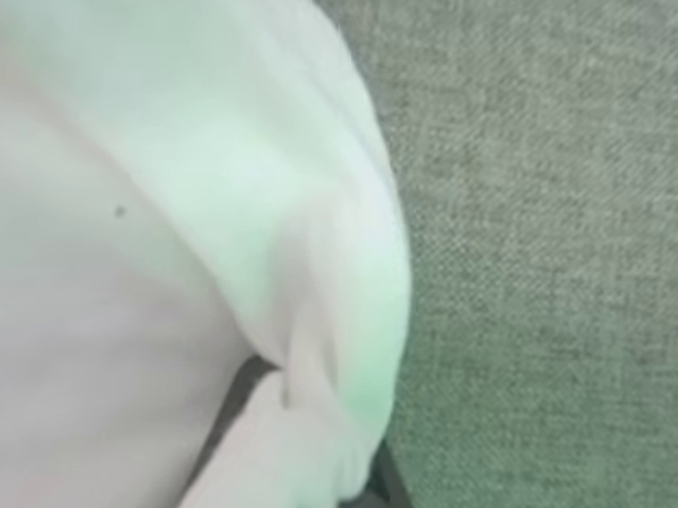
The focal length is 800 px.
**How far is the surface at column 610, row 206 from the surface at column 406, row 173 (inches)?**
1.1

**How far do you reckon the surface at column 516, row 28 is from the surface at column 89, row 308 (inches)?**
2.5

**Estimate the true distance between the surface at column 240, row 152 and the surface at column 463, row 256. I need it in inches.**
1.3

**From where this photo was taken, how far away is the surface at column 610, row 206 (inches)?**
4.2

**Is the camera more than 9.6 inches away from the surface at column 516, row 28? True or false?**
False.

